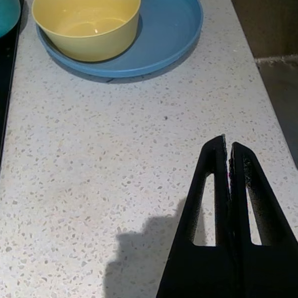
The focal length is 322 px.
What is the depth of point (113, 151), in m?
0.316
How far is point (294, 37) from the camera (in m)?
0.658
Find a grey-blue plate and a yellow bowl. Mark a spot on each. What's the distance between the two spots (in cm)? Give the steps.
Grey-blue plate: pixel (173, 24), depth ≈ 40.2 cm
Yellow bowl: pixel (87, 16), depth ≈ 39.5 cm
Gap in the image plane ≈ 10.7 cm
Depth gap = 40.2 - 39.5 = 0.7 cm
Total distance = sqrt(gap in the image plane^2 + depth gap^2) = sqrt(10.7^2 + 0.7^2) = 10.7 cm
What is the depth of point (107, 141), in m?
0.321
